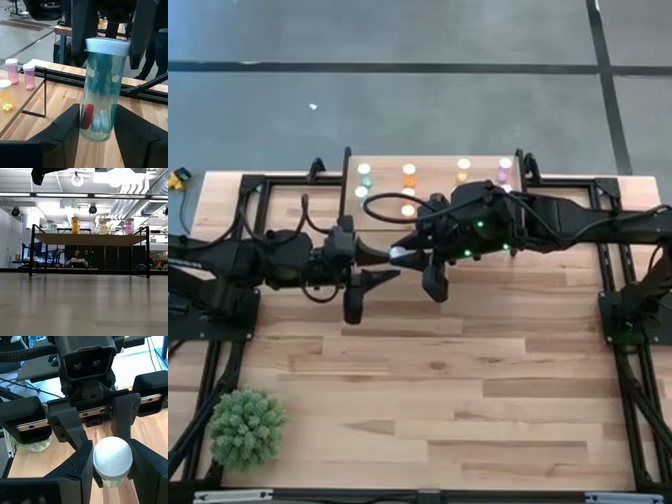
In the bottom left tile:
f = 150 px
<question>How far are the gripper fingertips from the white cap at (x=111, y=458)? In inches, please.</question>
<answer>approx 0.6 inches</answer>
